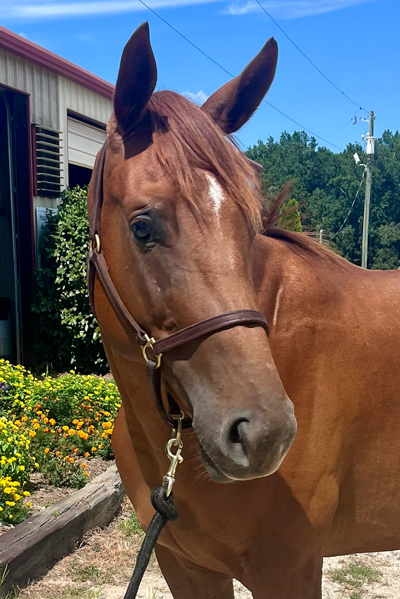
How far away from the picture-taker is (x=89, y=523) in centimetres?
364

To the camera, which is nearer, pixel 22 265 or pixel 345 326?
pixel 345 326

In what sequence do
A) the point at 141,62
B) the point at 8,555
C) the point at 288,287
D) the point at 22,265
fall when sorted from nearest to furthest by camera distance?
the point at 141,62, the point at 288,287, the point at 8,555, the point at 22,265

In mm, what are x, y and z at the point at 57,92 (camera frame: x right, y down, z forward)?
(-2189, -3198, 8156)

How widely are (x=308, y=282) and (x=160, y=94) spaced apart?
82cm

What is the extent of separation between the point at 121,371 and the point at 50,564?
6.92ft

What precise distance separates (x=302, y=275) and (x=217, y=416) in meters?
0.78

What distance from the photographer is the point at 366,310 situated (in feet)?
6.46

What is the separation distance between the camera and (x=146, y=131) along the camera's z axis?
1.66 m

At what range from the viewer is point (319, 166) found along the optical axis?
50469mm

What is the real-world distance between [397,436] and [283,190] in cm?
101

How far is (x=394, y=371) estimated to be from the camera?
1910mm

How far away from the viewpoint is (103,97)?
369 inches

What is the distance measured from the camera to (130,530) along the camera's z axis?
12.2 feet

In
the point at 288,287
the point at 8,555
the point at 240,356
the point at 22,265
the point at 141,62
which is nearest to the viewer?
the point at 240,356

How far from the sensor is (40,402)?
4.86 metres

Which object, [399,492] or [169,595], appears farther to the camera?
[169,595]

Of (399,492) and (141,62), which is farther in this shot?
(399,492)

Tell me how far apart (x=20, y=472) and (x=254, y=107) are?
3052 mm

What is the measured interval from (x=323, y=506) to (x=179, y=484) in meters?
0.48

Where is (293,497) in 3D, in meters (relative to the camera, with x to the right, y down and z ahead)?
(0.30, 0.63, 1.70)

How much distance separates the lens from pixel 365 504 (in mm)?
1901

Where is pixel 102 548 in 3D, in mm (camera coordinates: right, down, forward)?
(-646, 1658, 3518)
